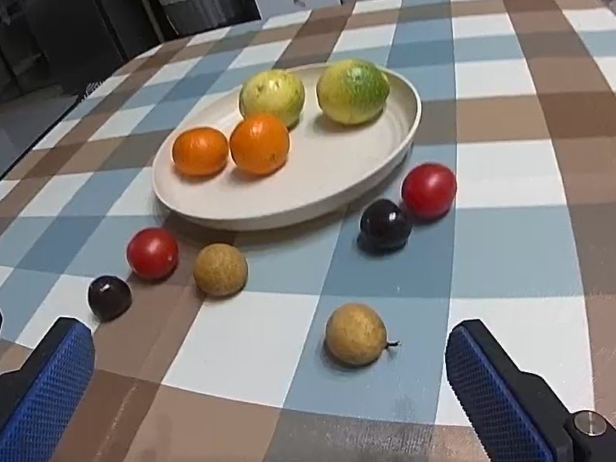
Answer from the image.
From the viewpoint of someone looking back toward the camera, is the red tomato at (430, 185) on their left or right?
left
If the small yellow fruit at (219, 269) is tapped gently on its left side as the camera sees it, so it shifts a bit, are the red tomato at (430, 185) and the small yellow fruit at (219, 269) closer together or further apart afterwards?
closer together
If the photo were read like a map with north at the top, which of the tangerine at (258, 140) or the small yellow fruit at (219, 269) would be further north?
the tangerine
